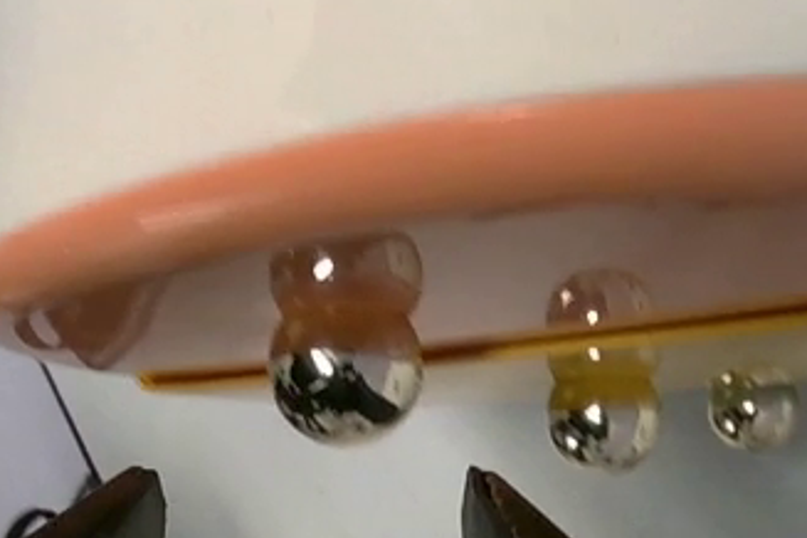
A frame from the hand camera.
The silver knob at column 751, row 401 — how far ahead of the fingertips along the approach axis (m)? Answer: The gripper's remaining advance to be level with the silver knob at column 751, row 401 is 0.070m.
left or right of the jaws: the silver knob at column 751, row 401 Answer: Relative to the end effector, the silver knob at column 751, row 401 falls on the right.
